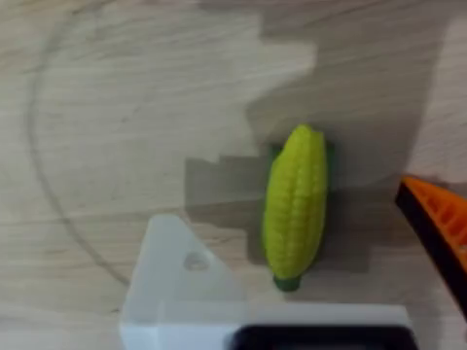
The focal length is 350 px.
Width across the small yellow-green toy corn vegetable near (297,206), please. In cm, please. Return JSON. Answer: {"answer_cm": 3.2}
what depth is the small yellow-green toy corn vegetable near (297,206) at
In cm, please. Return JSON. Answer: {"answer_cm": 17.8}
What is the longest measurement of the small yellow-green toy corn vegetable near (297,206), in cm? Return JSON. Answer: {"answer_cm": 9.6}
